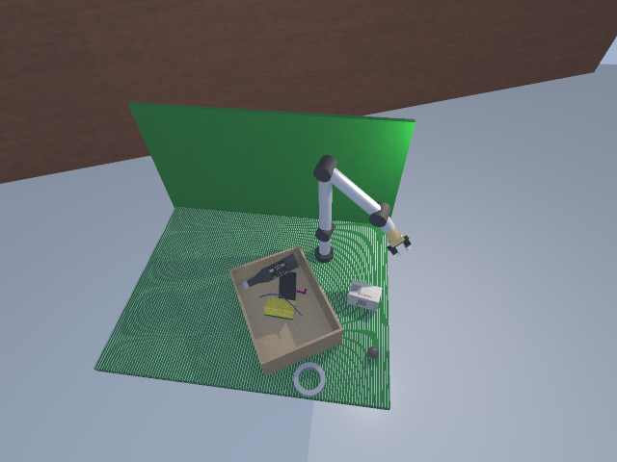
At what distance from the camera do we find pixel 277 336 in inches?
51.62

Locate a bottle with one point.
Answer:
(273,271)

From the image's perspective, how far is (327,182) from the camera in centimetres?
118.5

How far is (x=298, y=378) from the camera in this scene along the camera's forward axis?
1.19 m

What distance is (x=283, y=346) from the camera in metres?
1.28

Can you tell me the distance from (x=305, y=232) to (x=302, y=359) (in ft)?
1.95

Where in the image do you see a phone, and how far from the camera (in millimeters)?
(287,286), 1416 millimeters

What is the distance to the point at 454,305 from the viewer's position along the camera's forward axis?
237.5 cm

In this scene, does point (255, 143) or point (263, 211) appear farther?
point (263, 211)

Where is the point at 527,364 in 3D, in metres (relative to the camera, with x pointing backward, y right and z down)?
(-2.120, 1.331, 0.810)

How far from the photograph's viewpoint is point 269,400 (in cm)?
200.6

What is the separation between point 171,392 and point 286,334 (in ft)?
3.82

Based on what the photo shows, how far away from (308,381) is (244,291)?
0.44 meters

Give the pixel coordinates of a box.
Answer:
(364, 295)

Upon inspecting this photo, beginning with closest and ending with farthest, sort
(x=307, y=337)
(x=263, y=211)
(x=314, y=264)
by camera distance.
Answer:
1. (x=307, y=337)
2. (x=314, y=264)
3. (x=263, y=211)

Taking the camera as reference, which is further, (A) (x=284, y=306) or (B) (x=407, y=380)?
(B) (x=407, y=380)

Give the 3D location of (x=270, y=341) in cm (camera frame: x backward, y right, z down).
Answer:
(-130.0, -14.2, 41.1)

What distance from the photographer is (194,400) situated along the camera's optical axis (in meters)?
2.01

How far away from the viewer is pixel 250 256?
1.55 m

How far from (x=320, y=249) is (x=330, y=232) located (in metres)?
0.13
